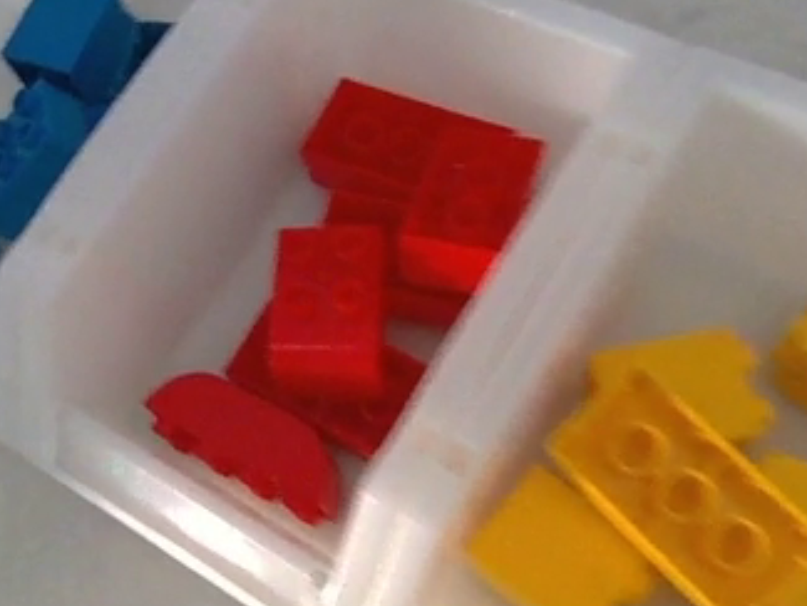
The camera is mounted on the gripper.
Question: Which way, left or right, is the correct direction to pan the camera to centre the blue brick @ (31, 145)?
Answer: left

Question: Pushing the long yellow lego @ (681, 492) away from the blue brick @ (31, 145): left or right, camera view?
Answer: right

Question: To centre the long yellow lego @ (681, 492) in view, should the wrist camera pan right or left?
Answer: right

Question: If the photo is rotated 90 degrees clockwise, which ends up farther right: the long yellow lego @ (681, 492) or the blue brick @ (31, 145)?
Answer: the blue brick

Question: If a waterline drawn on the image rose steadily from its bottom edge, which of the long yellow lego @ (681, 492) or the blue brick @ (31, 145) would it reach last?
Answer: the blue brick

